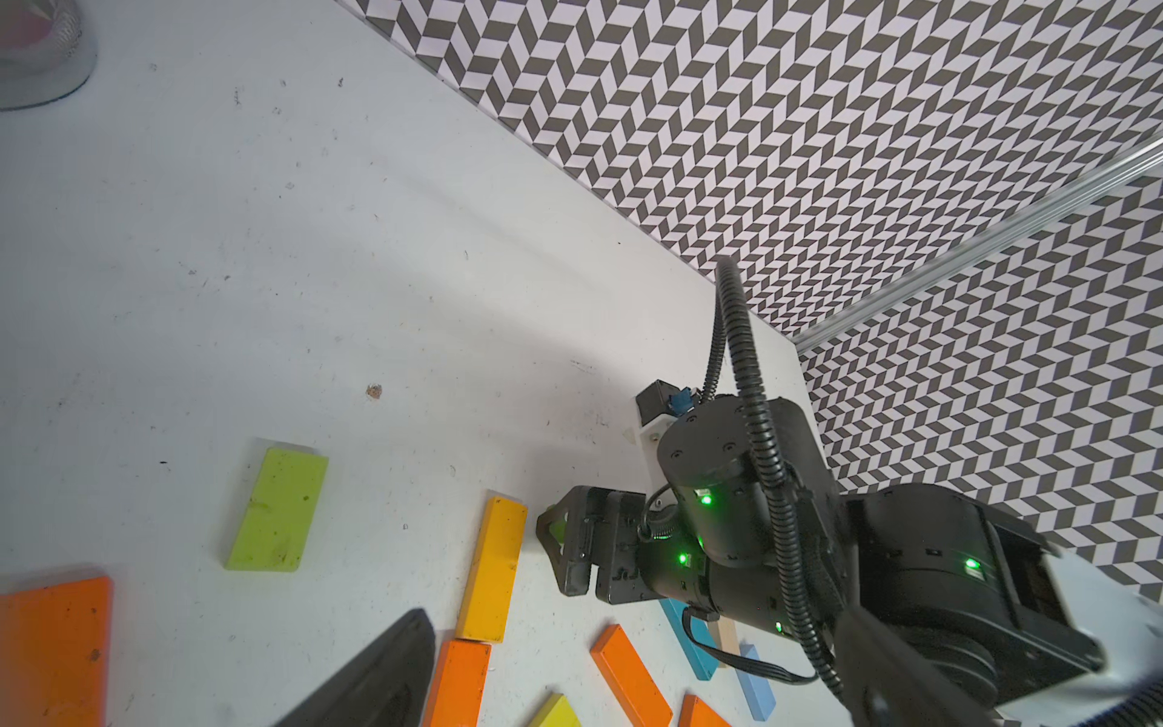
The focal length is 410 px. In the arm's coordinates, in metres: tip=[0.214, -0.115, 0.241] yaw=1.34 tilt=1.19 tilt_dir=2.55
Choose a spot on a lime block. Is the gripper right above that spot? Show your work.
Lime block: at (277, 509)
Spot straight below the gripper: (357, 651)
Offset right in the picture ≈ -0.062 m
Offset up in the picture ≈ 0.060 m
Picture right, in the arm's axes = (cos(yaw), sin(yaw)) = (cos(1.34), sin(1.34)) = (0.229, 0.973)
Picture up, in the arm's axes = (-sin(yaw), cos(yaw)) = (-0.973, 0.229)
Move = offset right × picture right + offset up × picture up = -0.062 × (0.229, 0.973) + 0.060 × (-0.973, 0.229) = (-0.073, -0.047) m
Goal = tip + move = (0.214, -0.115) + (-0.073, -0.047) = (0.141, -0.162) m
Length of the move = √((-0.073)² + (-0.047)²) = 0.087 m
Lined up (within 0.02 m)? 0.087 ≥ 0.02, so no
